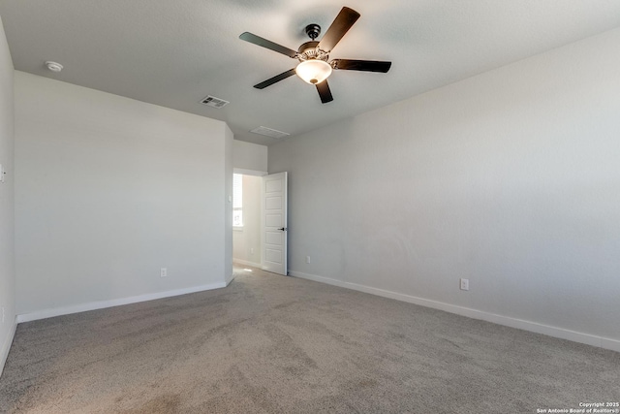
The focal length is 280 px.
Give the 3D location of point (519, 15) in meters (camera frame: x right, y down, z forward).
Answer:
(1.71, -1.56, 2.27)

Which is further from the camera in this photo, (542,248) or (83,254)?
(83,254)

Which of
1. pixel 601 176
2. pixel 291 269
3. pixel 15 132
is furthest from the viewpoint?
pixel 291 269

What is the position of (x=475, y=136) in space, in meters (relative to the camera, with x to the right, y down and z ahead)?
(1.92, -0.82, 3.24)

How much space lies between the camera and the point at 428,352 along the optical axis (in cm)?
238

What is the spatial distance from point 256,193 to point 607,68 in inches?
228

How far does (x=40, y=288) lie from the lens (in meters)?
3.17

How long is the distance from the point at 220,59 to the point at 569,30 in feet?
10.6

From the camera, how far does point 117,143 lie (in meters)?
3.71

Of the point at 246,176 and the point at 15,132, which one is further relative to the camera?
the point at 246,176

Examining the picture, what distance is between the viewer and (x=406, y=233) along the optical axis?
3.86 meters

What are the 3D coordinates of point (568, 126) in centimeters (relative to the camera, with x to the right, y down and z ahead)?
(247, -77, 267)

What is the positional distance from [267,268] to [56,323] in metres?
3.50

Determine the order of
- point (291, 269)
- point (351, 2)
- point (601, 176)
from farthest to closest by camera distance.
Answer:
point (291, 269) > point (601, 176) > point (351, 2)

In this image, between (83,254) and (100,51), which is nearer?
(100,51)

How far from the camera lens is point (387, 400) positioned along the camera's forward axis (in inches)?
68.9

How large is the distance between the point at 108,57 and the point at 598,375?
5040 mm

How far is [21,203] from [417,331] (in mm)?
4487

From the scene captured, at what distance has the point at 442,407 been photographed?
1695mm

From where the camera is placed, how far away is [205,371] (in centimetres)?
207

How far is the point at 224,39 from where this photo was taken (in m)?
2.53

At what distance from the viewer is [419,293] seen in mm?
3703

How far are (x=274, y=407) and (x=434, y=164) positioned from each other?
318cm
